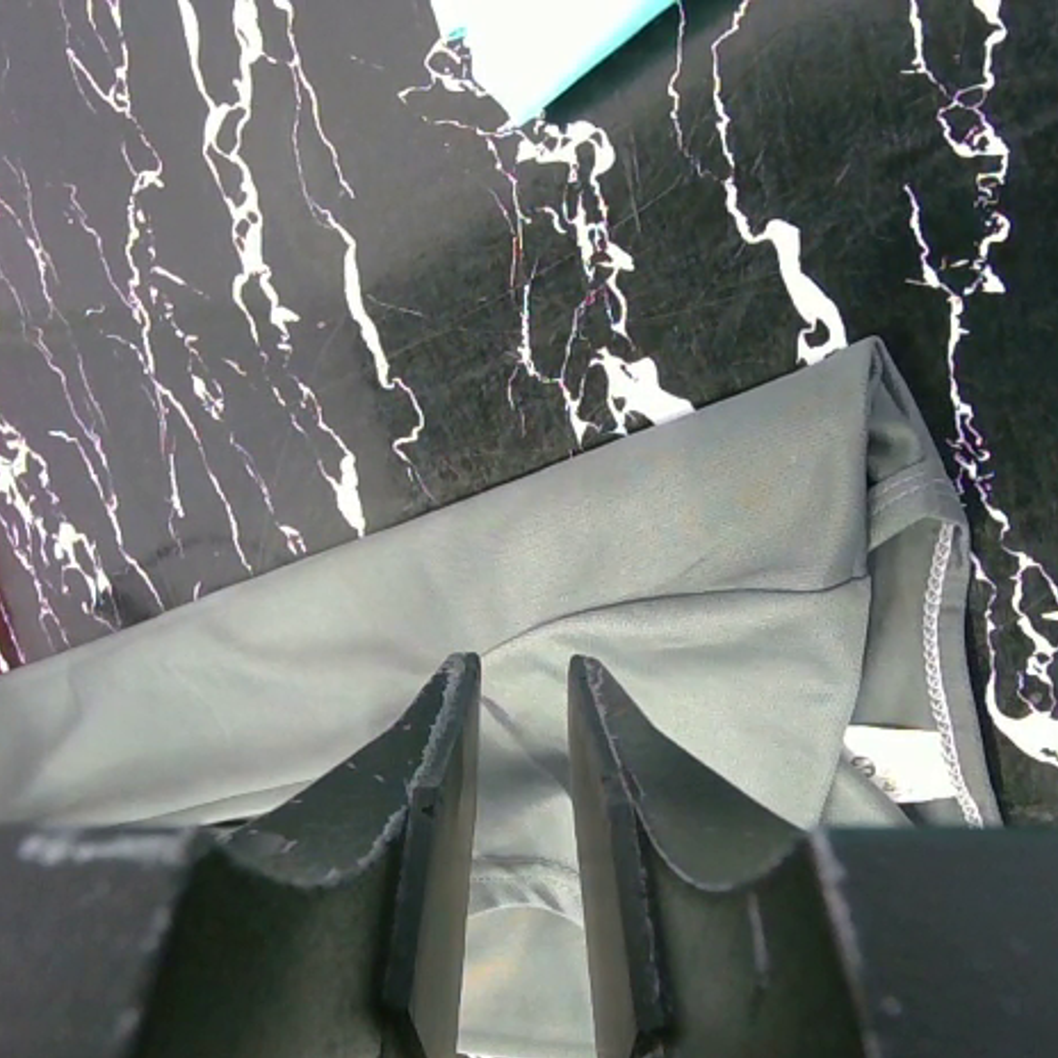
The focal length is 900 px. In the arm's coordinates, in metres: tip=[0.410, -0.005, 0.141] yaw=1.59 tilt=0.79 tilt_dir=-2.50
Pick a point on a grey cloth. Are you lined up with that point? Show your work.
Grey cloth: at (758, 557)
Where the gripper would land if it went straight down: (741, 531)
Error right in the picture ≈ 0.005 m
Error up in the picture ≈ -0.006 m
Picture right, in the arm's axes = (cos(yaw), sin(yaw)) = (cos(1.59), sin(1.59)) = (-0.019, 1.000)
Picture up, in the arm's axes = (-sin(yaw), cos(yaw)) = (-1.000, -0.019)
Move = error right · picture right + error up · picture up = 0.005 · (-0.019, 1.000) + (-0.006) · (-1.000, -0.019) = (0.006, 0.005) m
Goal = tip + move = (0.410, -0.005) + (0.006, 0.005) = (0.416, 0.000) m
Length of the move = √(0.006² + 0.005²) = 0.008 m
Lined up (within 0.02 m)? 0.008 < 0.02, so yes
